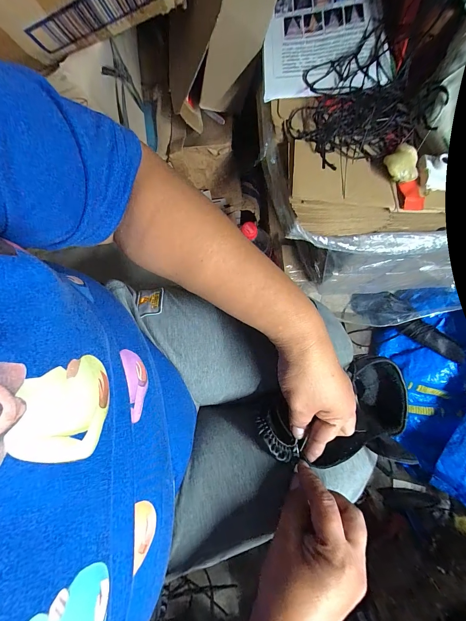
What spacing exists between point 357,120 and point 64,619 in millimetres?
473

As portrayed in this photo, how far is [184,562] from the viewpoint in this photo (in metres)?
0.269

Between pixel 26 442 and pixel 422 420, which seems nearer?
pixel 26 442

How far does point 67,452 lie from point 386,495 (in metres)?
0.786

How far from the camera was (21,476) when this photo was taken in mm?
114

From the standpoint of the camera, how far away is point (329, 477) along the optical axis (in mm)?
270

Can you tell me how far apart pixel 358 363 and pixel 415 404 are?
42.9 cm

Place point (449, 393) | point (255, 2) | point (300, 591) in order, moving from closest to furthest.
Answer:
point (300, 591), point (255, 2), point (449, 393)

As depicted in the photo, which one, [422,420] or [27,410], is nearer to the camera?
[27,410]

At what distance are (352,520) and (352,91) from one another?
18.10 inches

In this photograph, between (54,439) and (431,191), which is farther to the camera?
(431,191)

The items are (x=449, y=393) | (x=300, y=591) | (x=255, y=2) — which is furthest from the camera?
(x=449, y=393)

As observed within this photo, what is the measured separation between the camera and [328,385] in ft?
0.738

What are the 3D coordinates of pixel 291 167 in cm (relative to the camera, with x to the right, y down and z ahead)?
(7.5, -18.2, 34.2)

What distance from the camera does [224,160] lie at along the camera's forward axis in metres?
0.472

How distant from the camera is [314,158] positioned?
33.5 centimetres

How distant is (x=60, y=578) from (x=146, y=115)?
0.597 m

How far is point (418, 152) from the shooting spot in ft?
1.079

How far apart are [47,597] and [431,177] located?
46.1 centimetres

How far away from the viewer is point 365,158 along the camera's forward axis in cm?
33.4

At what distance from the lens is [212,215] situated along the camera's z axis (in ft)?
0.678

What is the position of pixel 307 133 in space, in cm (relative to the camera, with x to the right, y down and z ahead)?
(9.5, -22.6, 34.3)

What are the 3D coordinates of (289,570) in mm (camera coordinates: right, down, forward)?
(43, 202, 208)
